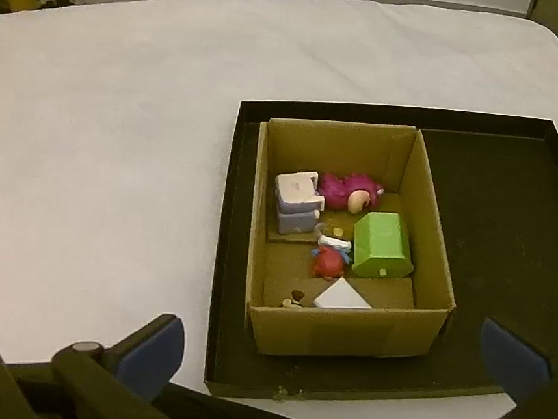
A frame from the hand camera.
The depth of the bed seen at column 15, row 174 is 49.0 centimeters.
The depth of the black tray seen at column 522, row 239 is 49.1 centimeters.
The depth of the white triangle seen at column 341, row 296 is 39.6 centimeters.
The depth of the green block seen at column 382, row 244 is 40.7 centimeters.
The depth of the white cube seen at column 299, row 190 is 43.6 centimeters.
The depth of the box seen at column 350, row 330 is 34.4 centimeters.
